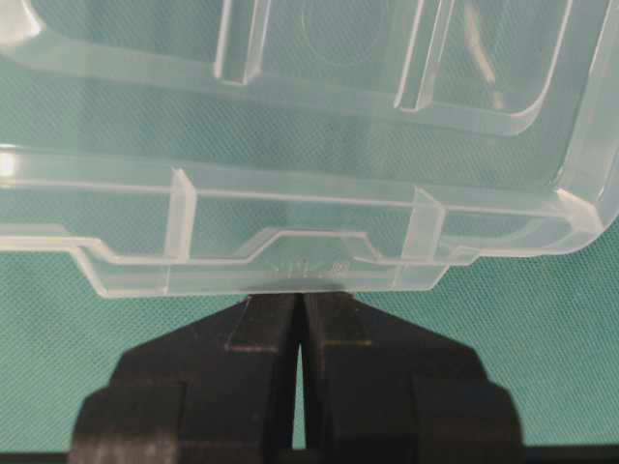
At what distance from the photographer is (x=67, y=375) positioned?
7.73 inches

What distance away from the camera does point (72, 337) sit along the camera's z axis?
194mm

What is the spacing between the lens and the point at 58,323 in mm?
192

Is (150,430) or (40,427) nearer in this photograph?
(150,430)

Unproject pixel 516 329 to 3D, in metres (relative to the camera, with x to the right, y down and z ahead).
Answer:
(0.073, 0.030, 0.217)

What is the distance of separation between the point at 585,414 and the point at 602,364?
0.067 feet

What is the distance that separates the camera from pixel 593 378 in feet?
0.745

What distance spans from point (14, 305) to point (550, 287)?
0.173m

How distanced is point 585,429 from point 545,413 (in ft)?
0.063

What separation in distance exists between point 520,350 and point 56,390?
0.155 m

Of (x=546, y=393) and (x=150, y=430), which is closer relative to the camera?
(x=150, y=430)

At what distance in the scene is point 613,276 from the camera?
21.5cm

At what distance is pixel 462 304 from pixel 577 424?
0.070 meters

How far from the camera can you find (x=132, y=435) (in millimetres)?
69

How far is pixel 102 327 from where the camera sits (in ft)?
0.644

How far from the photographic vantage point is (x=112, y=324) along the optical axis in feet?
0.644

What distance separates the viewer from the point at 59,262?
7.50 inches

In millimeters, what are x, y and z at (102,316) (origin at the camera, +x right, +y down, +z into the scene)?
(-63, 24, 196)

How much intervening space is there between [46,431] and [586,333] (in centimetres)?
18.5

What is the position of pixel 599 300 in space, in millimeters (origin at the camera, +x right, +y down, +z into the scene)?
(102, 21, 218)

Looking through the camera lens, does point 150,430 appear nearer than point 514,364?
Yes
